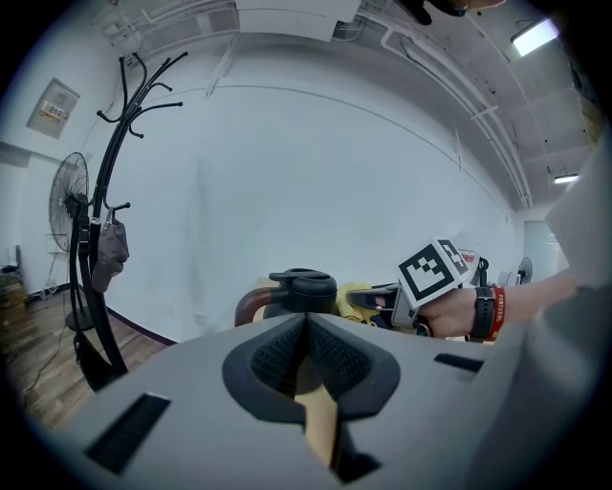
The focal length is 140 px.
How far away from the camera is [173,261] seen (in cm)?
79.9

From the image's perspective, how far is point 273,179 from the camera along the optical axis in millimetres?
874

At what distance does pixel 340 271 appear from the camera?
37.97 inches

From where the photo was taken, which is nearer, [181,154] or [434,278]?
[434,278]

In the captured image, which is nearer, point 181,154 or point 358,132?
point 181,154

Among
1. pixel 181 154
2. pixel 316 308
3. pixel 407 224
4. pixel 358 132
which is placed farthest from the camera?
pixel 407 224

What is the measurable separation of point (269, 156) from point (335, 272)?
2.926 ft

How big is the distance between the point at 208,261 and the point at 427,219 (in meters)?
1.79

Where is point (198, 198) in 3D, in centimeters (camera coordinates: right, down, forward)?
(-70.3, -28.6, 80.6)

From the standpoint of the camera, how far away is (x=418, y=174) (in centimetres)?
104.5

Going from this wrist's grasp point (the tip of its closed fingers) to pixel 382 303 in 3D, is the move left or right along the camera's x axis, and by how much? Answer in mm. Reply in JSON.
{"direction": "right", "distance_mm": 109}

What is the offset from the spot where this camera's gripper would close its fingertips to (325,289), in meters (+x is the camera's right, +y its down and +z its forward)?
(0.021, 0.016, 0.094)

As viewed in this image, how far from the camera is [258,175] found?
2.815 ft

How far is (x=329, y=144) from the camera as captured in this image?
0.92m

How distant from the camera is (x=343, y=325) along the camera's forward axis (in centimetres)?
8.7

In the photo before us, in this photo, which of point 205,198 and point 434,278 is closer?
point 434,278

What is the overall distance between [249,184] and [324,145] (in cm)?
58.6

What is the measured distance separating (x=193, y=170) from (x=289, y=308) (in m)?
1.11

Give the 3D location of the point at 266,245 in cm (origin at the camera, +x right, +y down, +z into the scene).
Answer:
(-24.4, 2.2, 88.6)

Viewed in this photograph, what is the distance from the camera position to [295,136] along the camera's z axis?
2.882ft

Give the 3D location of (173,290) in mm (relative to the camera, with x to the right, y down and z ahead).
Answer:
(-952, 350, 804)

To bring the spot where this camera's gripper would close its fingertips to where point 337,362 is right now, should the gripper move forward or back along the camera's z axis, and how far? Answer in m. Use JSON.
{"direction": "back", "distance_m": 0.041}

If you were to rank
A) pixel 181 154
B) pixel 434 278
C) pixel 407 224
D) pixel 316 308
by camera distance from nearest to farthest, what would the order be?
pixel 434 278 → pixel 316 308 → pixel 181 154 → pixel 407 224

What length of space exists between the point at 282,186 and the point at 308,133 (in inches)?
17.62

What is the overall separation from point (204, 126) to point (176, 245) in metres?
0.89

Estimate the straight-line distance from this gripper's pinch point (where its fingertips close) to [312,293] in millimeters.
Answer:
89

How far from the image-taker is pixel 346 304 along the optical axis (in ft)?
0.85
